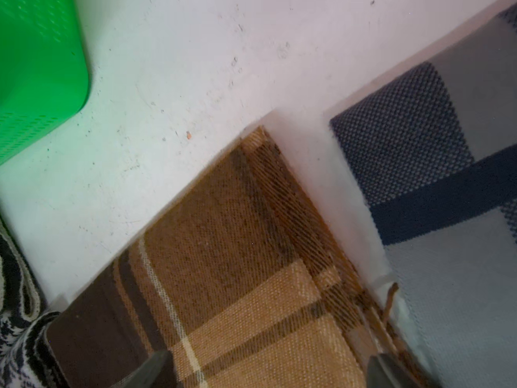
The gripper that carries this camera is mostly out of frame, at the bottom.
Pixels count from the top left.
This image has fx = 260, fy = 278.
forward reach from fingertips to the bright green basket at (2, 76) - 14 centimetres
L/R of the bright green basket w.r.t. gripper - left
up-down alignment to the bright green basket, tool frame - up by 9 centimetres
